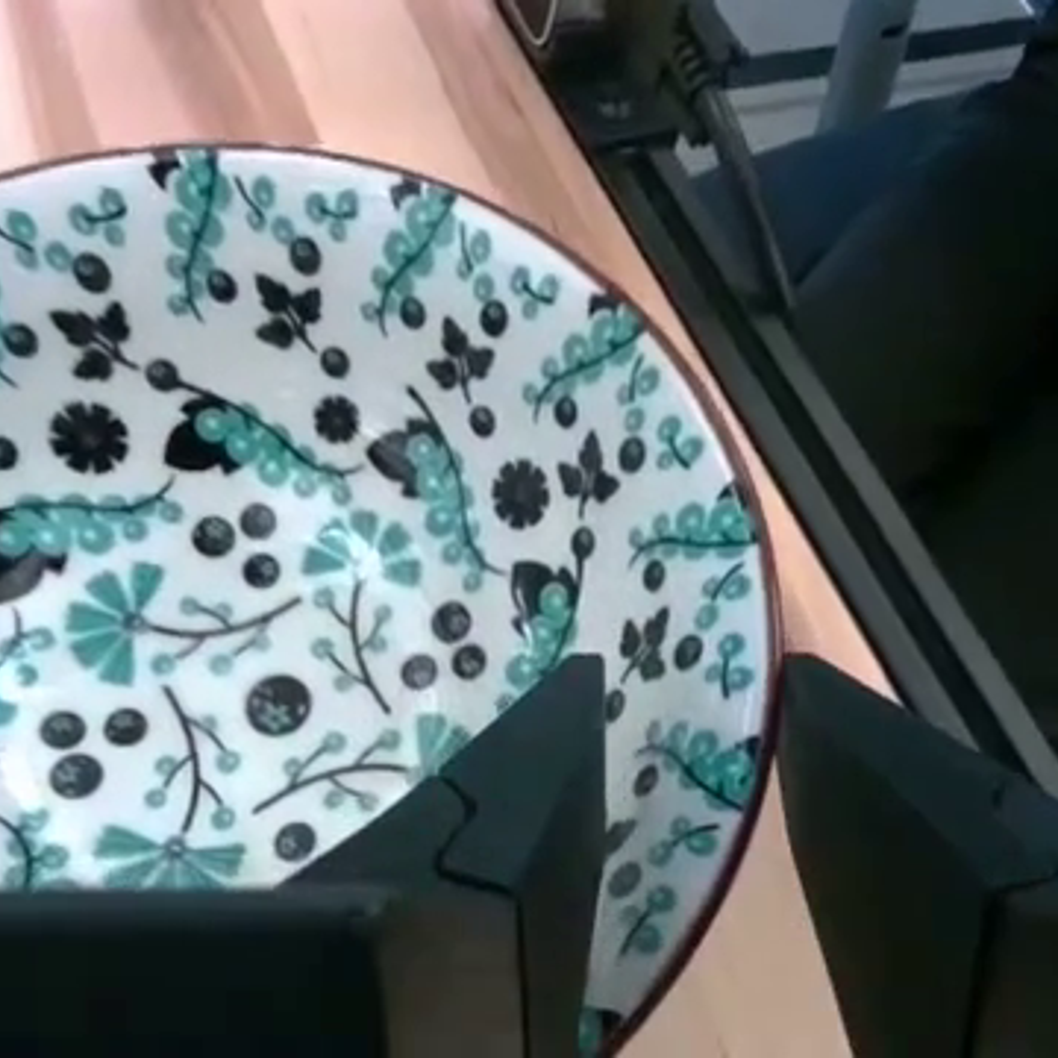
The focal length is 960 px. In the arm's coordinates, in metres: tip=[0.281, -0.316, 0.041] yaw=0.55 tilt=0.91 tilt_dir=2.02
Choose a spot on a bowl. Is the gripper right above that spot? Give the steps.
Bowl: at (195, 454)
Spot straight below the gripper: (696, 703)
Gap right in the image ≈ -0.066 m
Gap up in the image ≈ 0.037 m
Image right, in the arm's axes = (cos(yaw), sin(yaw)) = (cos(0.55), sin(0.55)) = (0.853, 0.523)
Image up, in the arm's axes = (-sin(yaw), cos(yaw)) = (-0.523, 0.853)
Move = gap right × image right + gap up × image up = -0.066 × (0.853, 0.523) + 0.037 × (-0.523, 0.853) = (-0.076, -0.003) m
Target = tip + move = (0.281, -0.316) + (-0.076, -0.003) = (0.205, -0.319) m
Length of the move = √((-0.076)² + (-0.003)²) = 0.076 m
Lined up (within 0.02 m)? 0.076 ≥ 0.02, so no
